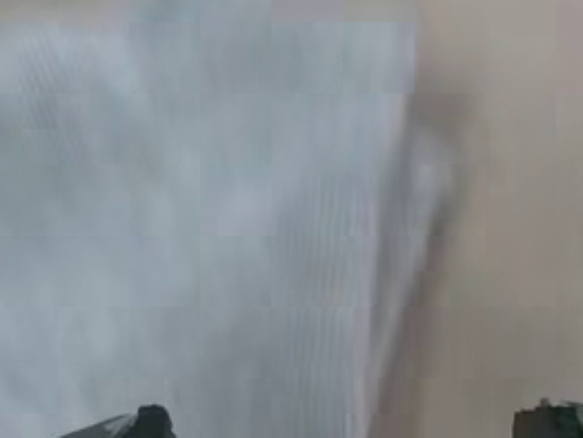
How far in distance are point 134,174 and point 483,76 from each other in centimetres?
6.8

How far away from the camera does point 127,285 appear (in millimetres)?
156

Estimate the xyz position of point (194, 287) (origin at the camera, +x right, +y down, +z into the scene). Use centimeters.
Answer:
(-1.7, 1.2, 15.2)

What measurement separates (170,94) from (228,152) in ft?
0.069

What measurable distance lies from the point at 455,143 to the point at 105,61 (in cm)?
7.8

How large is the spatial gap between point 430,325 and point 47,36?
0.111 m

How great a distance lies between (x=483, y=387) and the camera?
131mm

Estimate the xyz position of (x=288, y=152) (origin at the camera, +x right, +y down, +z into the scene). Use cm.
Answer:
(-0.1, -1.2, 16.4)

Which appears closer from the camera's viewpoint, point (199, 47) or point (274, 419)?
point (274, 419)

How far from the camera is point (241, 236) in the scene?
156 millimetres

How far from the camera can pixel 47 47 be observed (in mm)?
195

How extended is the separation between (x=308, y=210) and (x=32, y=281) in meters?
0.053

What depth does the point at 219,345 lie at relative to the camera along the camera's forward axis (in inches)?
5.69

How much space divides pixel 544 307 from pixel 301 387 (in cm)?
4.0

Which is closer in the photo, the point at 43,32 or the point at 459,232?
the point at 459,232

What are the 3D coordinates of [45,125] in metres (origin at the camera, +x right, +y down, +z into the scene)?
(-0.051, -0.019, 0.183)

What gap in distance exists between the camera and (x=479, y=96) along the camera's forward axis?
0.531 feet

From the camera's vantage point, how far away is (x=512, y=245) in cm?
14.4

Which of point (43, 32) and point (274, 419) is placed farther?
point (43, 32)

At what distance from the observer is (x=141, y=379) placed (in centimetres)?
14.4

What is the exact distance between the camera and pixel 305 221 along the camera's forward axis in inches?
6.10
